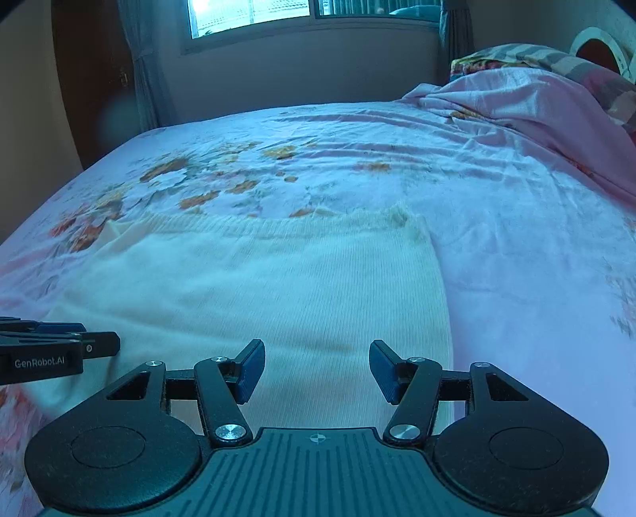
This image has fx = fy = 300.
What's the distance to the spot at pixel (278, 72) from the camera position?
1) 2.694 meters 2) 1.452 meters 3) 5.000 meters
=> 2
How much distance separates the camera from the spot at pixel (189, 55)?
1) 1.375 meters 2) 2.195 meters
=> 1
Which of the two, the spot at pixel (349, 43) or the spot at pixel (538, 273), is further from the camera?
1) the spot at pixel (349, 43) 2) the spot at pixel (538, 273)
=> 1
How far away does the spot at pixel (220, 405) sit from the point where this was shot?
1) 0.067 meters 2) 0.293 meters 3) 0.141 meters
=> 1
